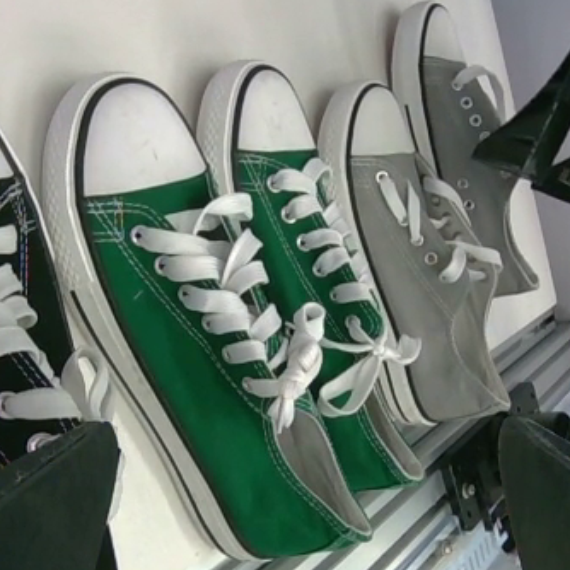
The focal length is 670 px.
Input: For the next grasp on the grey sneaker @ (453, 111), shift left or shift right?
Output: Right
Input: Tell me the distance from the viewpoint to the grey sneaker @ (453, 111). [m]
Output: 0.519 m
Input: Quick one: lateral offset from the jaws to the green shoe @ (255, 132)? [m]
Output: Left: 0.028 m
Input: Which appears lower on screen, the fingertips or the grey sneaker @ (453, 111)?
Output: The fingertips
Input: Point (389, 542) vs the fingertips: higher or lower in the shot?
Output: Lower
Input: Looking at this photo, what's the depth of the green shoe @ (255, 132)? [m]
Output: 0.362 m
